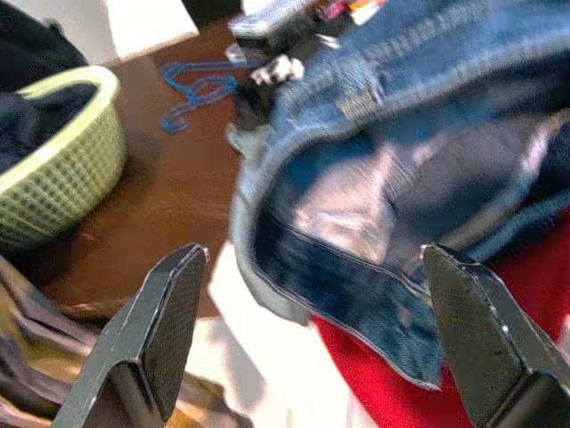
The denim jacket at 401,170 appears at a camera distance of 166 mm.
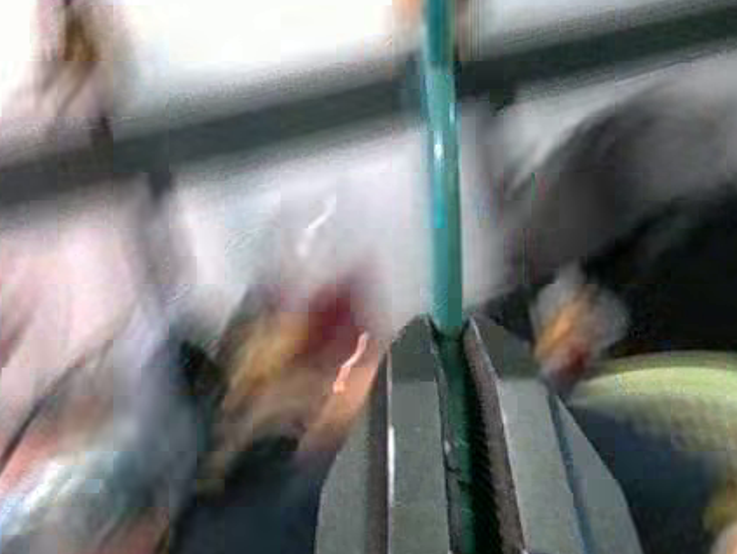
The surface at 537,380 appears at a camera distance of 89 mm.
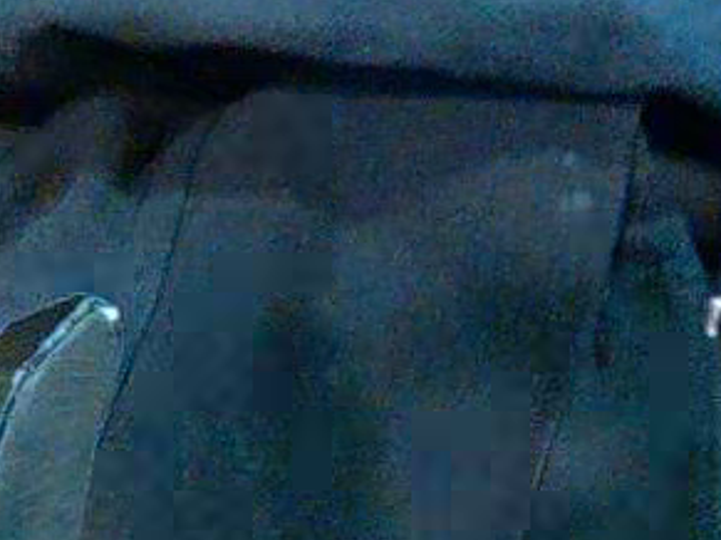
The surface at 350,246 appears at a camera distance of 192 mm.
